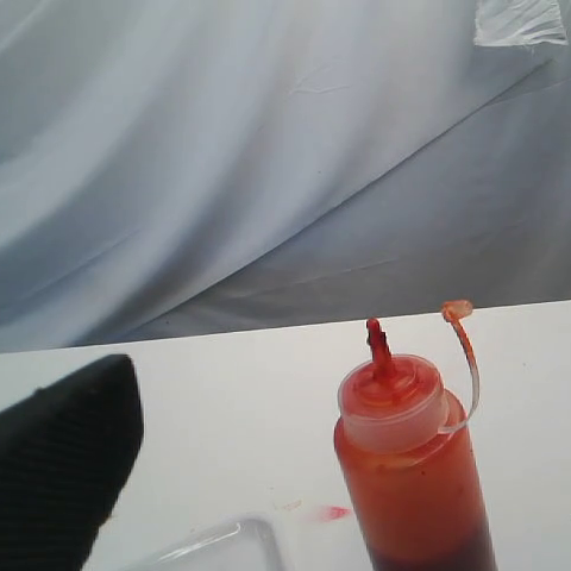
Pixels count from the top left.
sideways and up-down TCP shift to the bottle at column 400, row 437 = right: 1.4 centimetres and down: 10.1 centimetres
end effector tip to the red nozzle at column 376, row 338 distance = 16.8 centimetres
